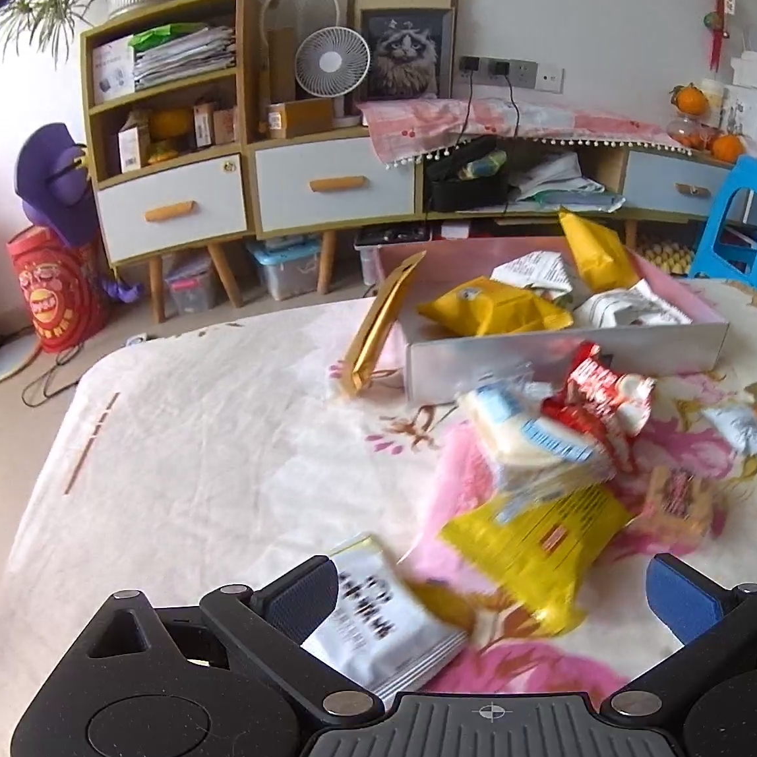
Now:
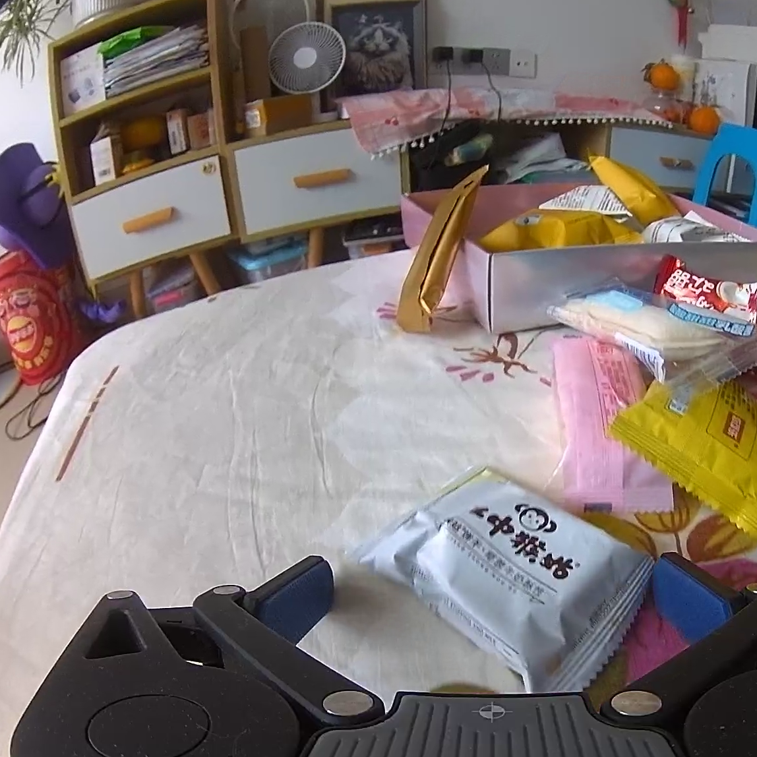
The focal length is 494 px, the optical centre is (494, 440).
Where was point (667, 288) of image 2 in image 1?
[574, 376]
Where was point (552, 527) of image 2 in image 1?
[388, 597]
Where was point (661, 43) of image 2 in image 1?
[693, 65]
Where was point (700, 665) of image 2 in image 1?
on the gripper
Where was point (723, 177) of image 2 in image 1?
[739, 207]
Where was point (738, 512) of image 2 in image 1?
[540, 609]
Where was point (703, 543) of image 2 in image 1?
[517, 624]
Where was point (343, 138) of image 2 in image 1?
[360, 146]
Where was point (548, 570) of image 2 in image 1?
[374, 630]
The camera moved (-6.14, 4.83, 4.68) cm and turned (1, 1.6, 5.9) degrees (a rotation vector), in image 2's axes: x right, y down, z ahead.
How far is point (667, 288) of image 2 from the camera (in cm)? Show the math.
In image 1: (574, 376)
Lens distortion: too large to triangulate
Depth by eye ≈ 26.1 cm
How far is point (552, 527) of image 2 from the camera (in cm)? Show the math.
In image 1: (388, 597)
Lens distortion: too large to triangulate
Depth by eye ≈ 15.0 cm
